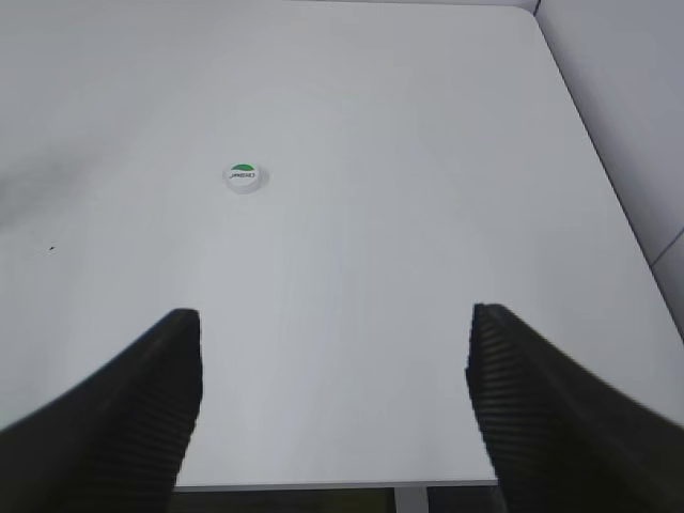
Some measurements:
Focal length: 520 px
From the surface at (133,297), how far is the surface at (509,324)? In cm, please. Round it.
approx. 37 cm
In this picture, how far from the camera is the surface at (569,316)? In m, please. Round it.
approx. 0.43 m
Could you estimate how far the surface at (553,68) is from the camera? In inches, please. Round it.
approx. 25 in
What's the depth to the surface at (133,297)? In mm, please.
approx. 412 mm
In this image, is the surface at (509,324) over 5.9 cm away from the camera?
yes
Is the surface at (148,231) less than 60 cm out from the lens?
yes
